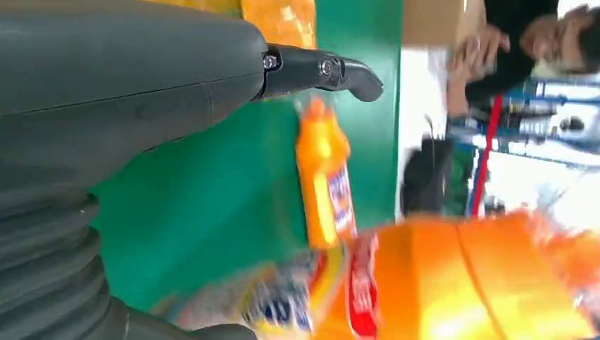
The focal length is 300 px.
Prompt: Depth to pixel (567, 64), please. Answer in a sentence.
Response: Pixel (567, 64) sits 38.7 in from the camera.

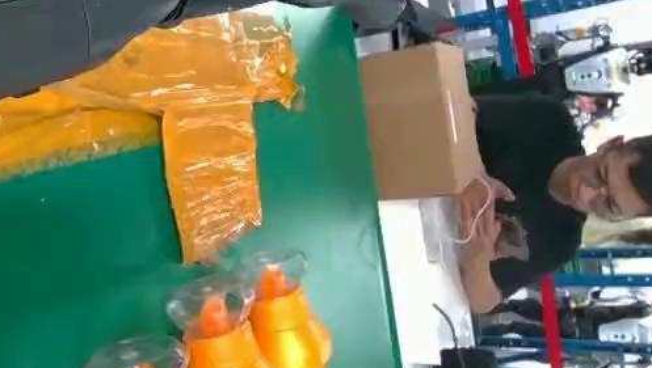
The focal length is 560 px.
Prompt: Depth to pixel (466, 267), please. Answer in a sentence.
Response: Pixel (466, 267) sits 51.5 in from the camera.

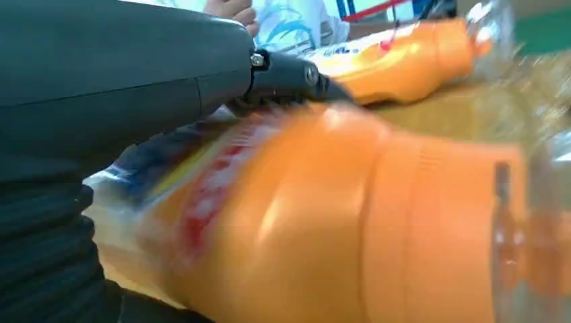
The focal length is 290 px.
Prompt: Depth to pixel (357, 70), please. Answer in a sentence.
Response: Pixel (357, 70) sits 12.1 in from the camera.

